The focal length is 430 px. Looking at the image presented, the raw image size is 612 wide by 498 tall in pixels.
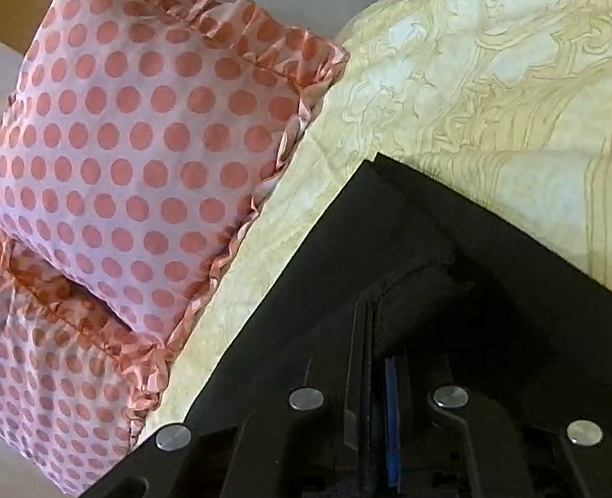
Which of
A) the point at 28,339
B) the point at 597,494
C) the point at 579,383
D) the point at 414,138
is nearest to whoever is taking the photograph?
the point at 597,494

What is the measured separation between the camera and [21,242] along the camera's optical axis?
0.548m

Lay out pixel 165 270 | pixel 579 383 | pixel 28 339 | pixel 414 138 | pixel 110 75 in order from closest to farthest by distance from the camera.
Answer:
pixel 579 383
pixel 414 138
pixel 110 75
pixel 165 270
pixel 28 339

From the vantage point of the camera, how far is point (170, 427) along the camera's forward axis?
76 mm

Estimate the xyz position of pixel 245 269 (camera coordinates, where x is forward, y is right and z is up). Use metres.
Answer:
(0.381, -0.054, -0.019)

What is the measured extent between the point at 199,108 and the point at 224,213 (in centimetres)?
11.1

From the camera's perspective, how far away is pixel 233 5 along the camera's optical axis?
0.435m

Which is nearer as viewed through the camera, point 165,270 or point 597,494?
point 597,494

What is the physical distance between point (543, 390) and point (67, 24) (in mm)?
537

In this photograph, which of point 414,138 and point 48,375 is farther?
point 48,375

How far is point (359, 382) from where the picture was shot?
87 mm

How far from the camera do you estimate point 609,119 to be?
102mm

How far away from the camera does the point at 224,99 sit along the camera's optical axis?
40.8cm

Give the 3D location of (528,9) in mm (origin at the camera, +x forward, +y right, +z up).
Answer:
(160, 103, 114)

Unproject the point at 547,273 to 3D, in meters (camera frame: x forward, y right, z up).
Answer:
(0.105, 0.066, -0.008)

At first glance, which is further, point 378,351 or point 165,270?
point 165,270

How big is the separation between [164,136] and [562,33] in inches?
14.64

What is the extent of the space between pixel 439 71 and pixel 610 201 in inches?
5.81

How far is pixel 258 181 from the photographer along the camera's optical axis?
0.431 meters

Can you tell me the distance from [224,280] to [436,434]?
379 mm

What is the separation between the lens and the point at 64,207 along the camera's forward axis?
1.459 ft

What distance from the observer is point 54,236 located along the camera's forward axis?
46.4cm

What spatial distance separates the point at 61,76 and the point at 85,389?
0.431 m
